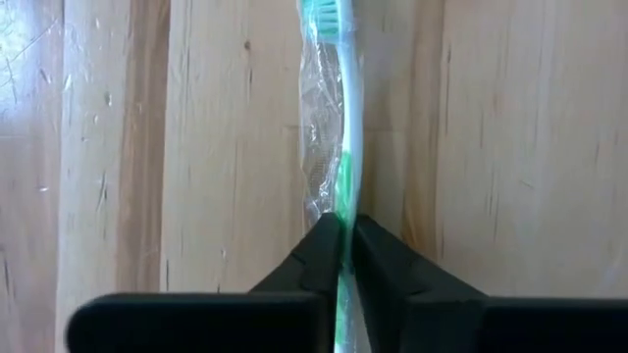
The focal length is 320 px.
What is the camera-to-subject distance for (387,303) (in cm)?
6.8

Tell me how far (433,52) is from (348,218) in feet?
0.190

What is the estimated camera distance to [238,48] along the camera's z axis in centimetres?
10.7

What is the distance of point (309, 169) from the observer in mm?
105

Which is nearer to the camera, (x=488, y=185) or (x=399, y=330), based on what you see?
(x=399, y=330)

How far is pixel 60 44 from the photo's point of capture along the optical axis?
0.382ft

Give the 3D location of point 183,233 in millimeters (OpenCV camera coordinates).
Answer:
(-47, 19, 112)

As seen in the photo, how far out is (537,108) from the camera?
0.095m

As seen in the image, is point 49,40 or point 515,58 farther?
point 49,40

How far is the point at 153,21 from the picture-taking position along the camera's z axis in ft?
0.365

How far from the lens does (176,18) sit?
110mm

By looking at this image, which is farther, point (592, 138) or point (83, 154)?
point (83, 154)

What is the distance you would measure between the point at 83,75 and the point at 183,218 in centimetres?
6.5

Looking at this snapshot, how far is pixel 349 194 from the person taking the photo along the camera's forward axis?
101 millimetres

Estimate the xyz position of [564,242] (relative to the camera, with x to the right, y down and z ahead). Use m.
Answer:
(0.075, 0.019, 0.095)

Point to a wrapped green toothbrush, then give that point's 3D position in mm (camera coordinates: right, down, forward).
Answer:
[338,117], at (7, -20, 103)

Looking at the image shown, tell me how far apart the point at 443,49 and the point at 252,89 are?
62 millimetres
